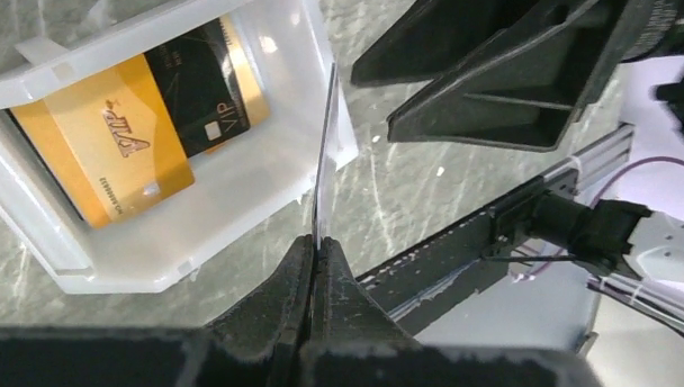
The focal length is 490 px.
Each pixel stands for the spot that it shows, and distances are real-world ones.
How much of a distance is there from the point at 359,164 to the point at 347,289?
12.82 inches

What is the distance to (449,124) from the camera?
217 millimetres

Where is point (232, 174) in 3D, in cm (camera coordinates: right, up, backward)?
(-6.8, 1.2, -30.2)

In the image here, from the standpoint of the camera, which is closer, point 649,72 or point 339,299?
point 339,299

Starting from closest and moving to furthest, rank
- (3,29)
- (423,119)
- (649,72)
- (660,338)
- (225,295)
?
1. (423,119)
2. (3,29)
3. (225,295)
4. (649,72)
5. (660,338)

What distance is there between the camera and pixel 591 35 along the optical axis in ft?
0.650

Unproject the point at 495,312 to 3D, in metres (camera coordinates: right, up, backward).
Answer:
(0.219, -0.169, -0.693)

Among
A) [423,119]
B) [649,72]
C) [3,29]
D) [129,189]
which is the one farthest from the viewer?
[649,72]

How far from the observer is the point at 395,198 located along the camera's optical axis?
469 millimetres

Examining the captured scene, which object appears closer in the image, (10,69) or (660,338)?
(10,69)

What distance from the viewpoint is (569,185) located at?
27.50 inches

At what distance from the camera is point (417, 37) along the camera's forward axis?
23.5 cm

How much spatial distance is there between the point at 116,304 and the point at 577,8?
1.025 ft

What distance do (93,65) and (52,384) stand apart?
0.196 m

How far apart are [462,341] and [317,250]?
1.927ft

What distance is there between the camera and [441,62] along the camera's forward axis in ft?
0.808

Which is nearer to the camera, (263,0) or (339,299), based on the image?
(339,299)

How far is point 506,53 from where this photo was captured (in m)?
0.195

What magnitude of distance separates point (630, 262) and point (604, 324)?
66.0 centimetres

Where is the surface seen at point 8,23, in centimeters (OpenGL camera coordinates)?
(-16.4, 8.4, -23.5)

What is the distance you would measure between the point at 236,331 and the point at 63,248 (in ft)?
0.690

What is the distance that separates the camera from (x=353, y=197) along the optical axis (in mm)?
432

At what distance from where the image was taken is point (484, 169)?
0.554 metres
